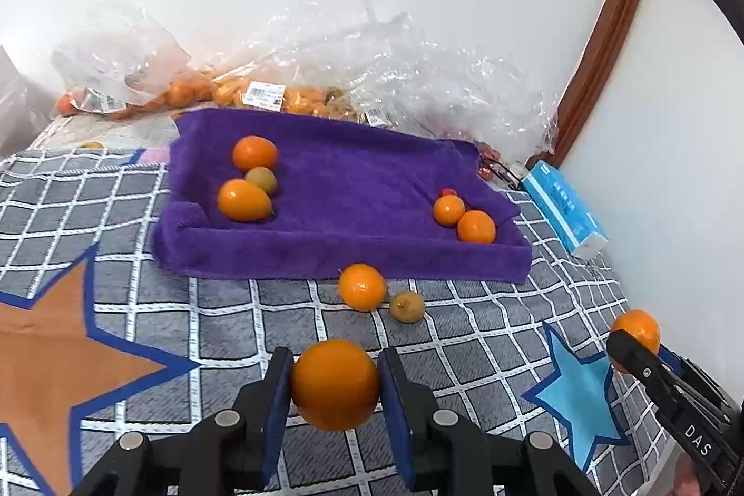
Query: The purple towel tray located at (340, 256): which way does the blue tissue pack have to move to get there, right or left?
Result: Left.
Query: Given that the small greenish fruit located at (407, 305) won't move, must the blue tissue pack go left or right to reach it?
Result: Left.
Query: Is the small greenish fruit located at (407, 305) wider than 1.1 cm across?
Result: Yep.
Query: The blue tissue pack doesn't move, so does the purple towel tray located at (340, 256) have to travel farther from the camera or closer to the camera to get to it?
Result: Farther.
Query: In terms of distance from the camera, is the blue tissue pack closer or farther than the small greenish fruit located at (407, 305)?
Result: Farther.
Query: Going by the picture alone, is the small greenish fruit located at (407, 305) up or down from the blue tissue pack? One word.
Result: Down.
